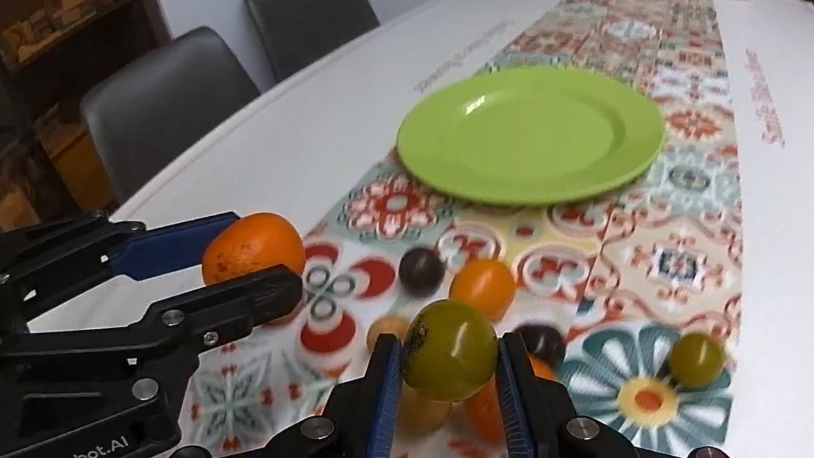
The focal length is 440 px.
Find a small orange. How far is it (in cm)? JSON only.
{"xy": [483, 284], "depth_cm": 21.7}
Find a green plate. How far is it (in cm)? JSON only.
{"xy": [522, 134], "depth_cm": 35.8}
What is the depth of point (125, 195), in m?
0.695
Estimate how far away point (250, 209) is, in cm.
35.4
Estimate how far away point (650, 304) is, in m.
0.218
